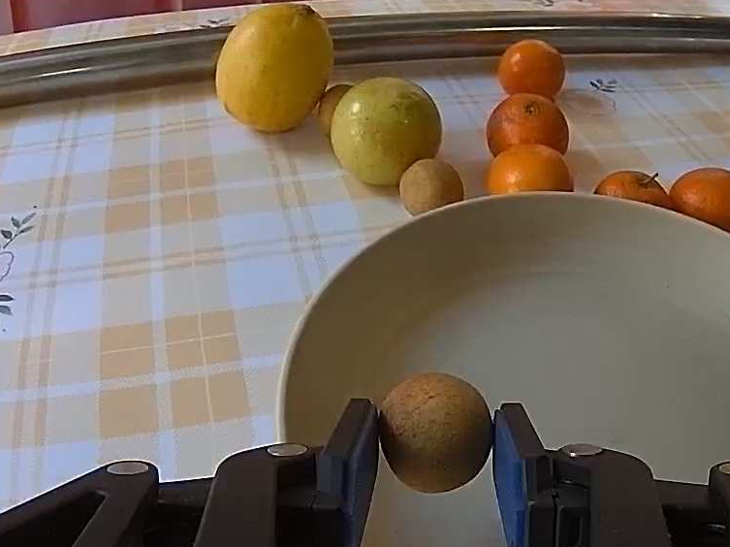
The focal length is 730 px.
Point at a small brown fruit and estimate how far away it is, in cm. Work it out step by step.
Pixel: (435, 423)
Endpoints: (430, 374), (441, 491)
Size in the image = √((441 - 430)² + (491 - 374)²) = 118 px
Actual size ≈ 2.4 cm
Distance from the camera = focal length · actual size / size in the image = 730 · 2.4 / 118 = 14.8 cm
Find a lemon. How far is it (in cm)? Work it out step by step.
Pixel: (274, 64)
Endpoints: (248, 126), (301, 5)
Size in the image = √((301 - 248)² + (126 - 5)²) = 132 px
Actual size ≈ 6.1 cm
Distance from the camera = focal length · actual size / size in the image = 730 · 6.1 / 132 = 33.7 cm
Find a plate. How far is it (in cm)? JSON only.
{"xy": [635, 327], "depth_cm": 25.2}
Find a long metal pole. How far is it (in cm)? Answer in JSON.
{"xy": [58, 73], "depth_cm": 35.1}
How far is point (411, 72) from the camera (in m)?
0.407
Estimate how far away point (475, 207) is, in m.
0.264
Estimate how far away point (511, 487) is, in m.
0.111
